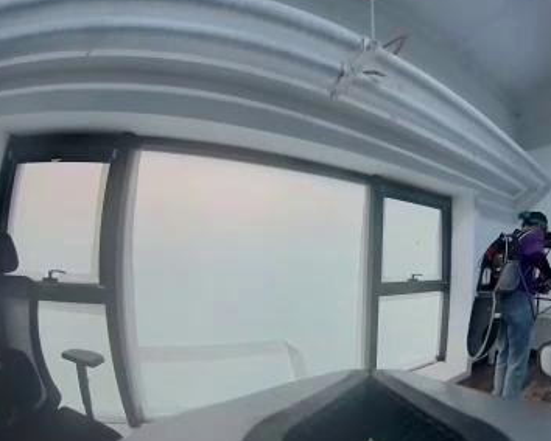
Camera distance of the point at (237, 359)? Answer: 1.43 m
Please determine how far apart the point at (413, 365) and the point at (237, 359) are. Answer: 1.57 m
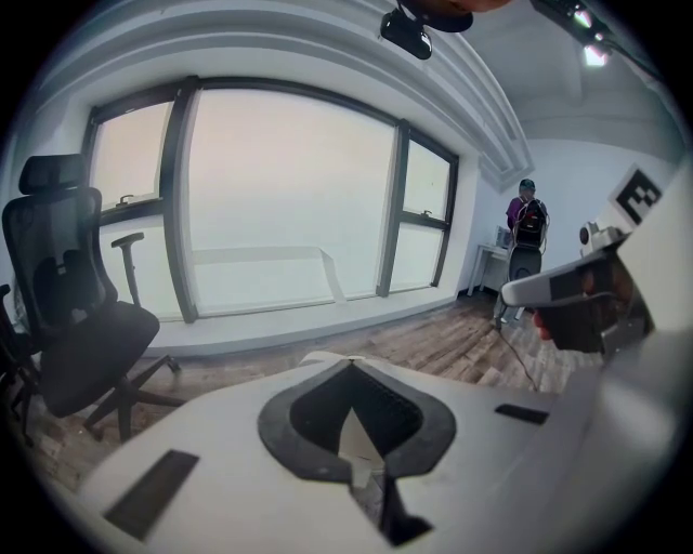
Camera distance of the point at (257, 220)? Answer: 0.99 m
Please determine how far apart the point at (480, 291) and the point at (366, 186) are. Answer: 2.50 m
